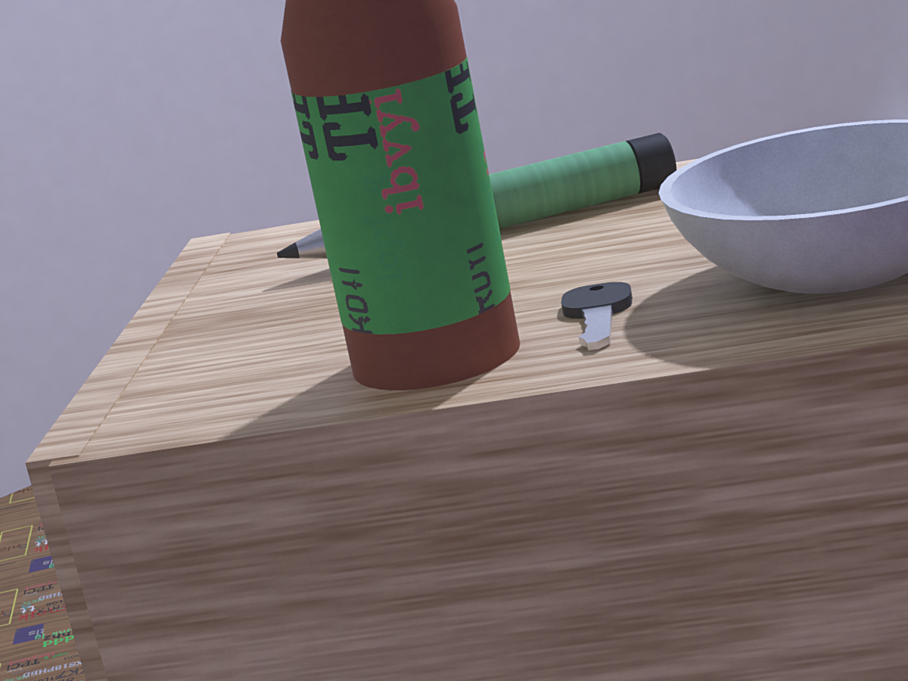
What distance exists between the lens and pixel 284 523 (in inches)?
18.55

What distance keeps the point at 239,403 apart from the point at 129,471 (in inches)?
1.38

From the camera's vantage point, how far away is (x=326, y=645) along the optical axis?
48.2cm

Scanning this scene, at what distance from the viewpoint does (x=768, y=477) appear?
457 mm

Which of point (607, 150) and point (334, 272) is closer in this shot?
point (334, 272)

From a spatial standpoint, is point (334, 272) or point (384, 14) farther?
point (334, 272)

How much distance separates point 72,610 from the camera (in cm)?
48.8

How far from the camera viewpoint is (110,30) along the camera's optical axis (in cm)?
390.3

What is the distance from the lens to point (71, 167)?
3897 mm

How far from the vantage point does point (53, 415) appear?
3957 millimetres

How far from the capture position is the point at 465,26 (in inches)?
174.17

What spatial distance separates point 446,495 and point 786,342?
0.294ft

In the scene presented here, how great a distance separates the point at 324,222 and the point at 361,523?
0.075 m

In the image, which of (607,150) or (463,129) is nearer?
(463,129)

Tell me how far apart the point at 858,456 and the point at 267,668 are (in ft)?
0.514

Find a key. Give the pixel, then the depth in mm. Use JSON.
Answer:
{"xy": [596, 309], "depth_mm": 498}

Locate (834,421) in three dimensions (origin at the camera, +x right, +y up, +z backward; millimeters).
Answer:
(89, -19, -451)

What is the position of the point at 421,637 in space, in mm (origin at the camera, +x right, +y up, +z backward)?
(-8, -74, -479)
